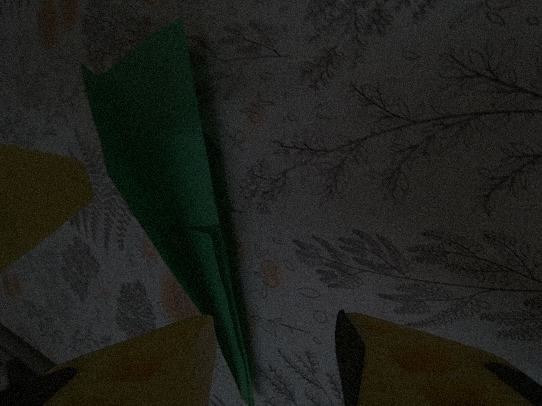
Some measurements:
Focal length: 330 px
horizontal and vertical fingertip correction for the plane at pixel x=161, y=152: left 6.1 cm / up 2.1 cm
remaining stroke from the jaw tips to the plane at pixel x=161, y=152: 10.4 cm
